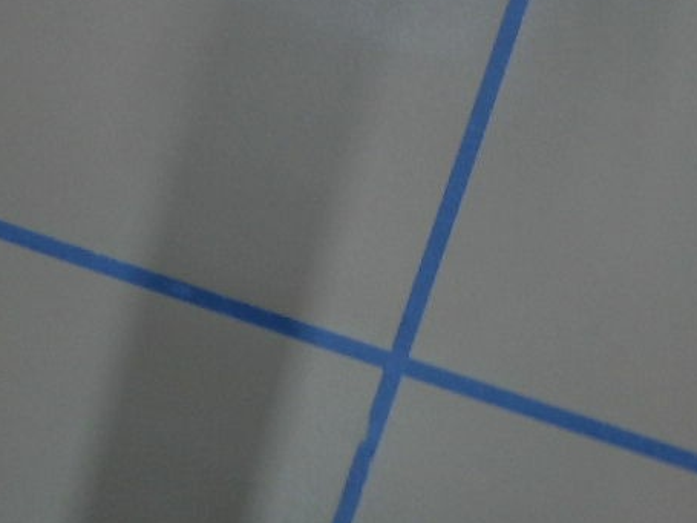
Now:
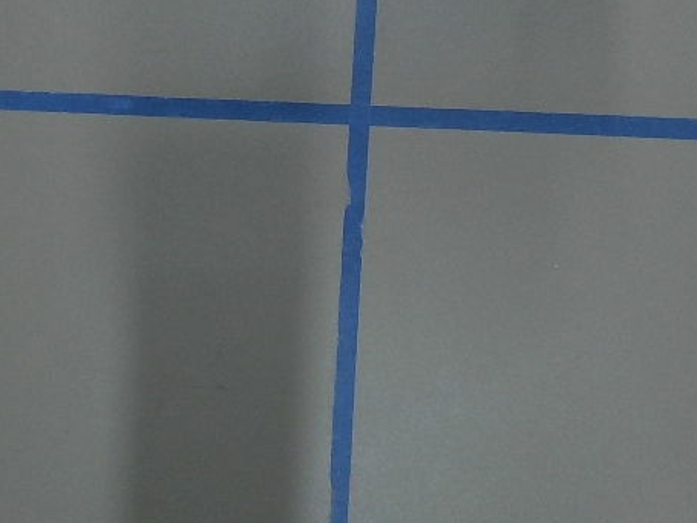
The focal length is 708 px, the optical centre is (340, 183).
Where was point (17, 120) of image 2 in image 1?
[80, 275]
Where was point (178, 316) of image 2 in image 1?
[180, 497]
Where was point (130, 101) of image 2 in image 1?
[190, 289]
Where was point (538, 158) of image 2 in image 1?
[546, 447]
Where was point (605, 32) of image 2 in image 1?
[637, 352]
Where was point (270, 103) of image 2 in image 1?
[318, 328]
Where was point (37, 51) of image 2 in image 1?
[116, 218]
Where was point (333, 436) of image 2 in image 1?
out of view
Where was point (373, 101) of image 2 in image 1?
[411, 354]
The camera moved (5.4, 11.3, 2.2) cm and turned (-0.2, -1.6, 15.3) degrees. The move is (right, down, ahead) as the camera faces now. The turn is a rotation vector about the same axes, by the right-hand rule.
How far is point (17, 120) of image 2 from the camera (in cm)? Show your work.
Same point in image 1: (80, 275)
Lens distortion: small
Corrected for the turn = (80, 275) rotated by (0.2, 1.6, -15.3) degrees = (135, 334)
Parallax in y = 334 − 120 = 214 px
Pixels from centre = 334 − 183 = 151 px
Depth = (focal length × move down − pixels from centre × move ahead) / parallax = (708 × 11.3 − 151 × 2.2) / 214 = (8000.4 − 332.2) / 214 = 7668.2 / 214 = 35.8 cm
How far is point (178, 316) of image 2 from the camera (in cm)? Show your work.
Same point in image 1: (180, 497)
Lens distortion: small
Corrected for the turn = (180, 497) rotated by (0.2, 1.6, -15.3) degrees = (288, 521)
Parallax in y = 521 − 316 = 205 px
Pixels from centre = 521 − 183 = 338 px
Depth = (focal length × move down − pixels from centre × move ahead) / parallax = (708 × 11.3 − 338 × 2.2) / 205 = (8000.4 − 743.6) / 205 = 7256.8 / 205 = 35.4 cm
